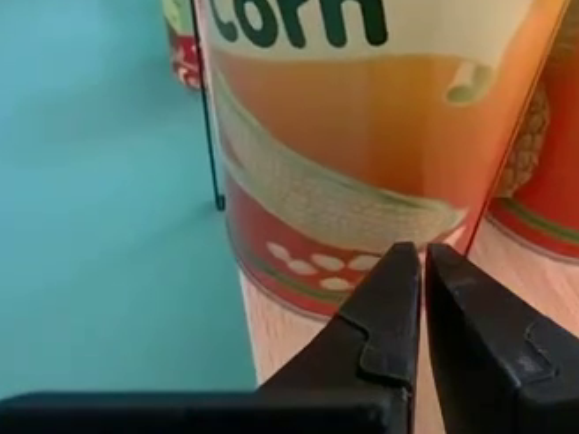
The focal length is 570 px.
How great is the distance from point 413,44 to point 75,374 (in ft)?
0.83

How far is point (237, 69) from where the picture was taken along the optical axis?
0.322 ft

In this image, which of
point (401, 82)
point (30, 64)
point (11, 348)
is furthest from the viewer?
point (30, 64)

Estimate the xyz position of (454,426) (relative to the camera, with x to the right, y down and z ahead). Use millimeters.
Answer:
(24, 30, 82)

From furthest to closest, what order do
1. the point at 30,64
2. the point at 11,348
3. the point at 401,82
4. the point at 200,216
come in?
1. the point at 30,64
2. the point at 200,216
3. the point at 11,348
4. the point at 401,82

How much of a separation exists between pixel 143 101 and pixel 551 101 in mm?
322

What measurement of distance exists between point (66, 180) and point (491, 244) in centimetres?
27.5

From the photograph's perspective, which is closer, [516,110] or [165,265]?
[516,110]

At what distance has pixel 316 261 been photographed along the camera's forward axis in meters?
0.12

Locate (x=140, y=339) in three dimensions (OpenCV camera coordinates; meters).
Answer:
(-0.070, 0.058, 0.293)

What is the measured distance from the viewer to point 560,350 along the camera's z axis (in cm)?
6.3

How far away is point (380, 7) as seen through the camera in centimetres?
7.5

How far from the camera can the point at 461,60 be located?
8.2cm

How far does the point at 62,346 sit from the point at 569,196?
0.24m

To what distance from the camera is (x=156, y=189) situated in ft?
1.15

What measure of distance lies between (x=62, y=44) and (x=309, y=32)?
1.305 feet

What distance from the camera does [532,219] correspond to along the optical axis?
0.14 m

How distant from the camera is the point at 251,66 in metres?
0.09

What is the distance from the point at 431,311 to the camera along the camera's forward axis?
0.09 m

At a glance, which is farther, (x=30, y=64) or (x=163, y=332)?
(x=30, y=64)

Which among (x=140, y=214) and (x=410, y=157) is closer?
(x=410, y=157)

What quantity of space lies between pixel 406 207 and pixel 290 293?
0.137ft

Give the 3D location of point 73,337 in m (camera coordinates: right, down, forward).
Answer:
(-0.101, 0.056, 0.295)
